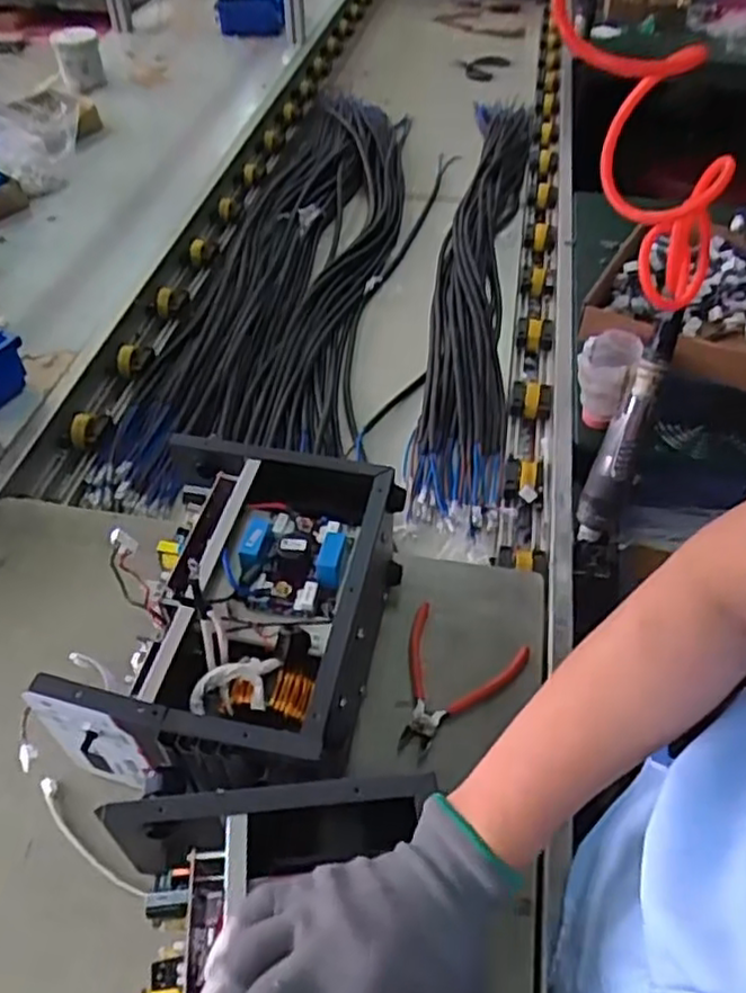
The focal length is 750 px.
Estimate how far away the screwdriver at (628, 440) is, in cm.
73.9
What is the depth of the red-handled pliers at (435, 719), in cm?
67.7
